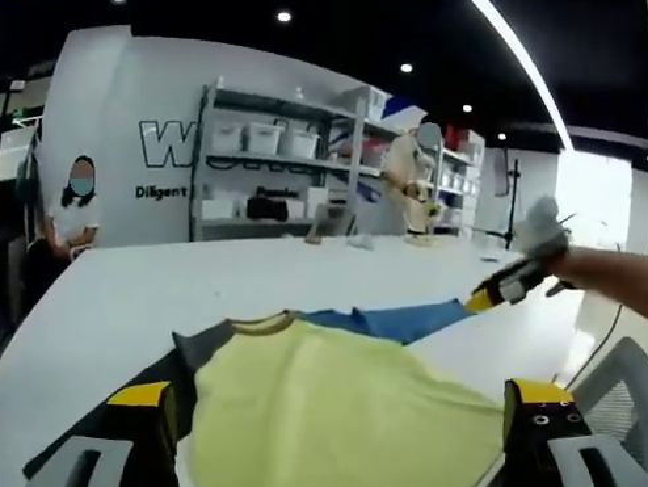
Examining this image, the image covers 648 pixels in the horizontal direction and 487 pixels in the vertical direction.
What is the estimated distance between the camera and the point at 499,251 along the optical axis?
5.199 ft

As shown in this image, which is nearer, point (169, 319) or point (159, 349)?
point (159, 349)

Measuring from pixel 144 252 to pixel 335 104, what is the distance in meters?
3.02

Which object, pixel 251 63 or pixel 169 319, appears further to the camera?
pixel 251 63

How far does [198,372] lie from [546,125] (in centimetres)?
603.1

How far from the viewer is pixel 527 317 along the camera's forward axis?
55.4 cm

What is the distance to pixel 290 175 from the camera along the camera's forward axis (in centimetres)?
307.4

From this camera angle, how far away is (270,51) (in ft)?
8.36

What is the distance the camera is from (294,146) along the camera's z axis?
7.687ft

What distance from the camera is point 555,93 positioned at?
222.2cm

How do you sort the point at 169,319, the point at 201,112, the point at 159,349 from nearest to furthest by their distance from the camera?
the point at 159,349 → the point at 169,319 → the point at 201,112

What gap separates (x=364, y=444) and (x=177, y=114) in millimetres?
2868

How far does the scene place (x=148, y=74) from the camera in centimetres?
191.1

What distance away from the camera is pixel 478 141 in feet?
15.46

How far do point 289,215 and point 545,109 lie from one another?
4539mm

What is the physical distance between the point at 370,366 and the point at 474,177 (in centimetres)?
518.0

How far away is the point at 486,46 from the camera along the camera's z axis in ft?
7.50

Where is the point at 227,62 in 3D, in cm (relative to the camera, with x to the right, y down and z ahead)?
(-103.1, -189.5, 233.7)

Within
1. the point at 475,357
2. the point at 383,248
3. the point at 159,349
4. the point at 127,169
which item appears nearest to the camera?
the point at 159,349

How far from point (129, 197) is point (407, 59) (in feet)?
12.84

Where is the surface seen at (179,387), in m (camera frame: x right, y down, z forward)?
(-0.182, 0.172, 0.275)

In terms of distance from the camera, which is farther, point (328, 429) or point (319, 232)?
point (319, 232)

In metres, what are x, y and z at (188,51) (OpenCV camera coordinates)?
(-1.400, -1.948, 2.072)
